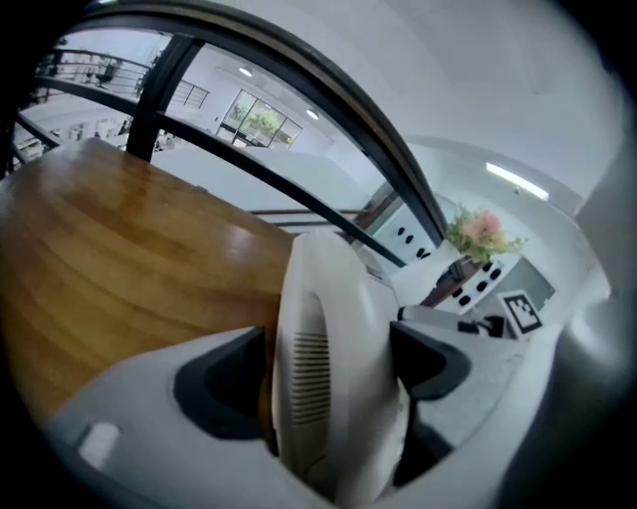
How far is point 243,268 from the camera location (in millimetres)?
198

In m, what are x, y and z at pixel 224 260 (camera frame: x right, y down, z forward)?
(-0.134, 0.010, 0.183)

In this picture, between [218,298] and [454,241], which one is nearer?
[218,298]

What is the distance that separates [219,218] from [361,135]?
364 mm

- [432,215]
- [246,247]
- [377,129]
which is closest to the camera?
[246,247]

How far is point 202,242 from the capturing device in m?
0.175

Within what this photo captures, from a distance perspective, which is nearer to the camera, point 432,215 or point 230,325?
point 230,325

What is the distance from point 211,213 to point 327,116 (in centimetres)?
32.6

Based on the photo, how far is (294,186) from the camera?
1.129 feet

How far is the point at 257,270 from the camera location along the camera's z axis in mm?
214

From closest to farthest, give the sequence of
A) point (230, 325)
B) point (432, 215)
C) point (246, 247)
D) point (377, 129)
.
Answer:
1. point (230, 325)
2. point (246, 247)
3. point (377, 129)
4. point (432, 215)

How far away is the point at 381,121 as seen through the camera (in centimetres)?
27.8

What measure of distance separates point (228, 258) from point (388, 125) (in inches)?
17.71

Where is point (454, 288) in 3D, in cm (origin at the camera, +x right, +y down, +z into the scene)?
(134.2, 35.7, 122.2)

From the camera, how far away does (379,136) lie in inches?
11.90

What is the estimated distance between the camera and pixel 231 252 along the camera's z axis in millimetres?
203

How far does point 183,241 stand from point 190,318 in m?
0.105

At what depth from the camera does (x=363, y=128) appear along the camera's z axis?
289mm

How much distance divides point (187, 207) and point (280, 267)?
0.620ft

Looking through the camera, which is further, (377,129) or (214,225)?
(377,129)

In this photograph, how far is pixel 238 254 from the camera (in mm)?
209

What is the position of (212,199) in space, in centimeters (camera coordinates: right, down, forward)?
(-21.8, -10.9, 24.9)

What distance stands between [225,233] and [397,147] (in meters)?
0.446
